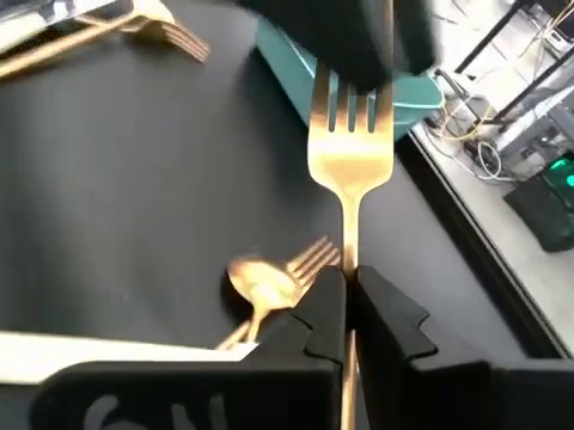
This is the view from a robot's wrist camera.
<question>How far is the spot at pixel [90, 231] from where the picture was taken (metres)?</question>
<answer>Around 0.232 m.</answer>
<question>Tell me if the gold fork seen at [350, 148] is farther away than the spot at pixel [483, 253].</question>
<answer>no</answer>
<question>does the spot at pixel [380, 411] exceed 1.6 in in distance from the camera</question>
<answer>yes</answer>
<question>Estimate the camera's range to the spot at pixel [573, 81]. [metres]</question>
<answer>It's 2.318 m away.</answer>
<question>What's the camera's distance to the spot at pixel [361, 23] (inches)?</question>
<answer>It's roughly 3.3 in from the lens.</answer>
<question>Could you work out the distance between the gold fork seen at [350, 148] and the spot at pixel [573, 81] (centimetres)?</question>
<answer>About 296.3 cm apart.</answer>
